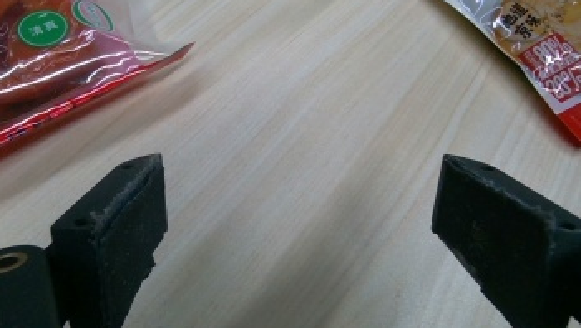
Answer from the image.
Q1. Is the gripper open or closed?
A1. It is open.

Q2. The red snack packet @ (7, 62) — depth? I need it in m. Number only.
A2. 0.130

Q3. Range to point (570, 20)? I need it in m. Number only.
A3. 0.182

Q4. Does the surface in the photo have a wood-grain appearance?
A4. Yes, it does.

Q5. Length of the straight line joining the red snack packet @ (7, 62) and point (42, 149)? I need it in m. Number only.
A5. 0.037

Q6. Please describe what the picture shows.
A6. The picture shows two black gripper fingers over a pale wood-grain surface, with partly visible plastic food packets in the upper left and upper right corners.

